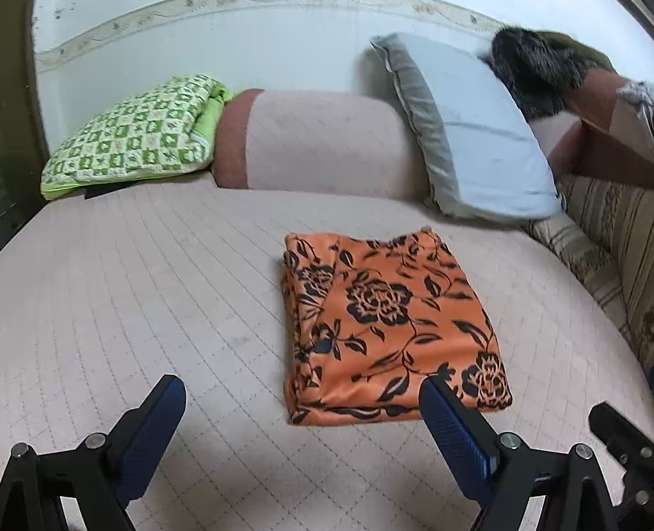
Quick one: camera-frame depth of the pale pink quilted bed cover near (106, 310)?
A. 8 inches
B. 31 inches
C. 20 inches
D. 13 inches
D
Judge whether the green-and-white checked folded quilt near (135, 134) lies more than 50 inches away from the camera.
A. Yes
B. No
B
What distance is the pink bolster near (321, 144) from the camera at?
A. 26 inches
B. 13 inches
A
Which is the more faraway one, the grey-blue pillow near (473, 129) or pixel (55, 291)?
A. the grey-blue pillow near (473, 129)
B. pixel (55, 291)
A
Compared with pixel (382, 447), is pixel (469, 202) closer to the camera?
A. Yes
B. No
B
